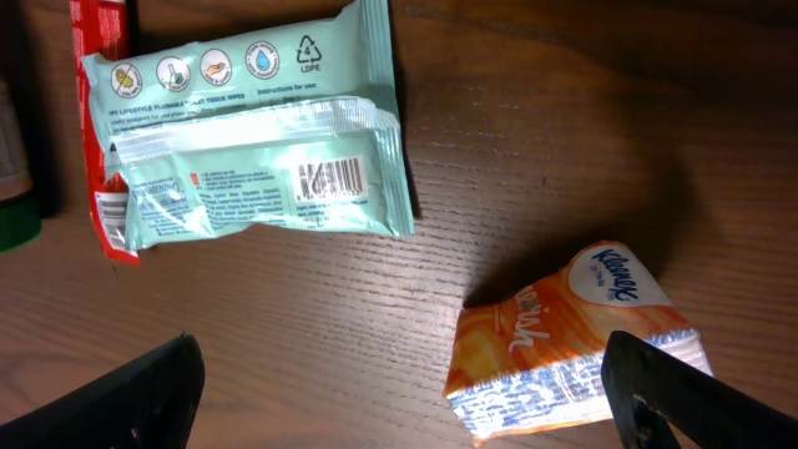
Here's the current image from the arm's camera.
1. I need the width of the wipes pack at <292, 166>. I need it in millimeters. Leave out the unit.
44
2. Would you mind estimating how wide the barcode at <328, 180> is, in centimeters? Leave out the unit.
1.4
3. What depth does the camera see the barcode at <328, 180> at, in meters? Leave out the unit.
0.153
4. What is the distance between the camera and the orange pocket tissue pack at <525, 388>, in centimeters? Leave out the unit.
11.9
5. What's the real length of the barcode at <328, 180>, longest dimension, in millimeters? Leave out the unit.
27
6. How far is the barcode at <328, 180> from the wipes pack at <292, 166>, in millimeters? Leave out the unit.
15
